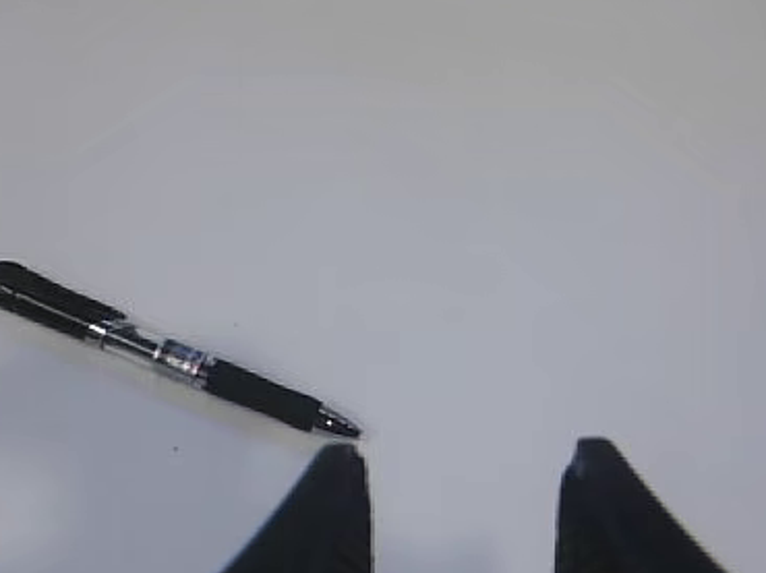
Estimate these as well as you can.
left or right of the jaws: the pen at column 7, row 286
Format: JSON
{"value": "left"}
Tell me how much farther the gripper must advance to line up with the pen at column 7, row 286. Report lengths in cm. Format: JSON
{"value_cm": 20.8}
